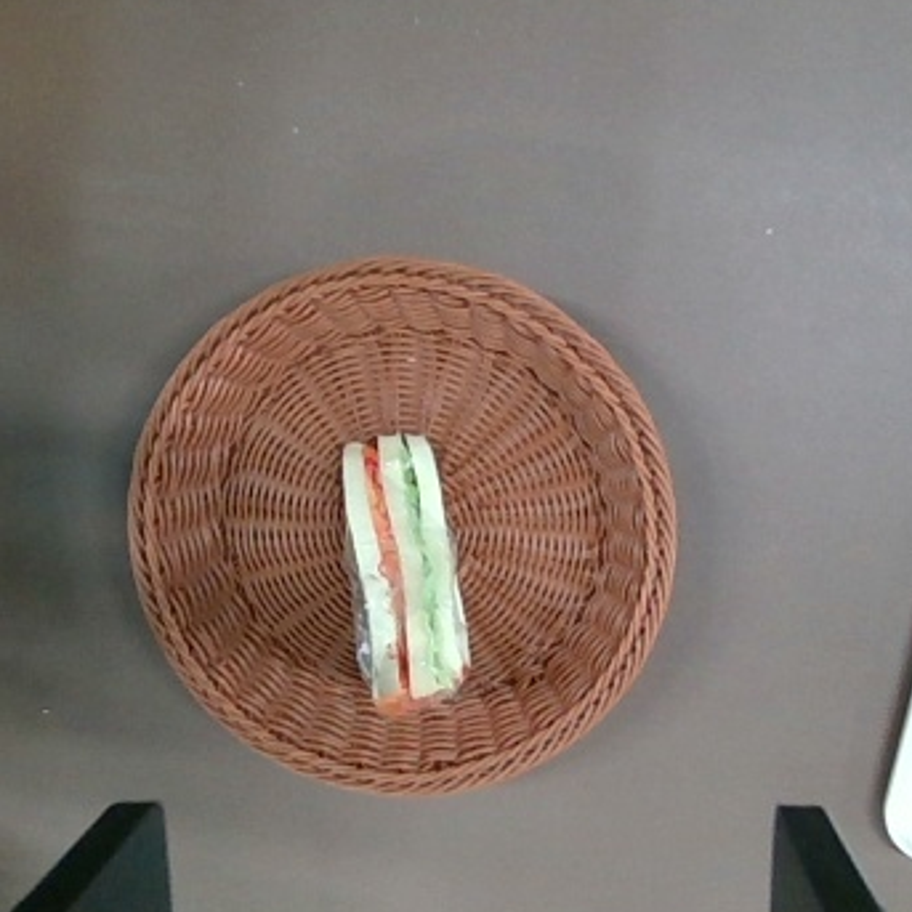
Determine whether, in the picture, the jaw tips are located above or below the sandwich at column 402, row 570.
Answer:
Below.
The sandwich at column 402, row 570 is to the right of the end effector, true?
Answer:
No.
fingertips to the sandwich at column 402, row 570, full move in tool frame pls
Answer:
62 mm to the left, then 46 mm down, then 350 mm forward.
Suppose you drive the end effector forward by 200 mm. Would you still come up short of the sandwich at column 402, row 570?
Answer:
Yes.
